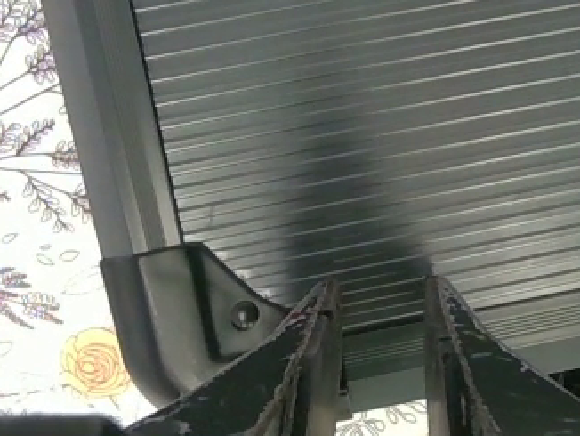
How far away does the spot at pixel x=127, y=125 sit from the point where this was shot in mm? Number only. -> 151
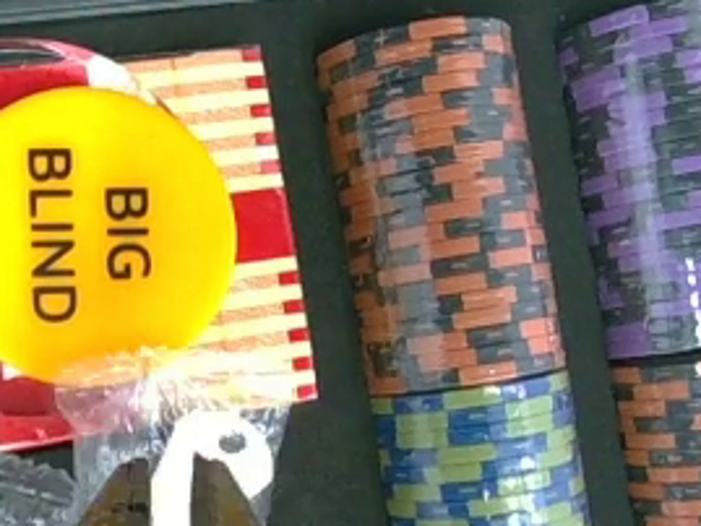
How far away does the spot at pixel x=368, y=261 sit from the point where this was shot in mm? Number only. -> 194
